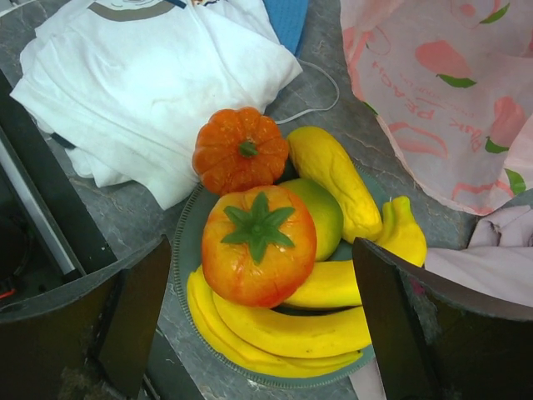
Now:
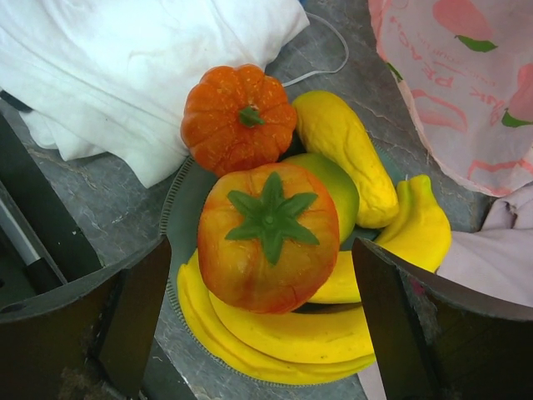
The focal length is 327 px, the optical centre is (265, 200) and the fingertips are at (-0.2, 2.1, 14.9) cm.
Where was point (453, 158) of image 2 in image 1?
[436, 181]
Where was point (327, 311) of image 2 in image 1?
[316, 314]
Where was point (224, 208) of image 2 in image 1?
[221, 220]
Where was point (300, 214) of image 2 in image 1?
[280, 224]
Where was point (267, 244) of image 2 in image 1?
[254, 247]
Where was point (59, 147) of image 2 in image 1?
[95, 176]
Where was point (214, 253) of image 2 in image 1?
[213, 255]
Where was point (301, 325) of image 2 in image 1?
[289, 322]
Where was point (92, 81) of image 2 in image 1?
[123, 123]
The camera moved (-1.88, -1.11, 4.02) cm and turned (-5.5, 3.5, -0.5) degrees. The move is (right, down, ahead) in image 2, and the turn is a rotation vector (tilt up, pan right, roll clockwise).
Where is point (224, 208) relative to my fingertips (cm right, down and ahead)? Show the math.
In image 1: (221, 220)
Lens distortion: small
With the camera's turn undone = (221, 220) rotated by (5.5, -3.5, 0.5) degrees = (200, 188)
Shift in x = 200 - 224 = -24 px
Pixels from centre = 200 - 265 = -65 px
Depth = (focal length × move right - pixels from centre × move ahead) / shift = (327 × (-1.88) - (-65) × 4.02) / (-24) = (-614.76 - (-261.3)) / (-24) = -353.46 / (-24) = 14.7 cm
Right of the camera = (x - centre x) × depth / focal length = (224 - 265) × 14.7 / 327 = -1.8 cm
Down from the camera = (y - centre y) × depth / focal length = (208 - 200) × 14.7 / 327 = 0.4 cm
Offset = (right, down, depth) - fingertips = (-1.8, 0.4, 14.7) - (-0.2, 2.1, 14.9) = (-1.6, -1.7, -0.2) cm
Between the fingers? maybe
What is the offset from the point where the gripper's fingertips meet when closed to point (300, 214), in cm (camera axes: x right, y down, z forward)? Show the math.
In image 1: (280, 224)
Lens distortion: small
With the camera's turn undone = (280, 224) rotated by (5.5, -3.5, 0.5) degrees = (260, 193)
Shift in x = 260 - 300 = -40 px
Pixels from centre = 260 - 265 = -5 px
Depth = (focal length × move right - pixels from centre × move ahead) / shift = (327 × (-1.88) - (-5) × 4.02) / (-40) = (-614.76 - (-20.1)) / (-40) = -594.66 / (-40) = 14.9 cm
Right of the camera = (x - centre x) × depth / focal length = (300 - 265) × 14.9 / 327 = 1.6 cm
Down from the camera = (y - centre y) × depth / focal length = (214 - 200) × 14.9 / 327 = 0.6 cm
Offset = (right, down, depth) - fingertips = (1.6, 0.6, 14.9) - (-0.2, 2.1, 14.9) = (1.8, -1.5, 0.0) cm
Between the fingers? maybe
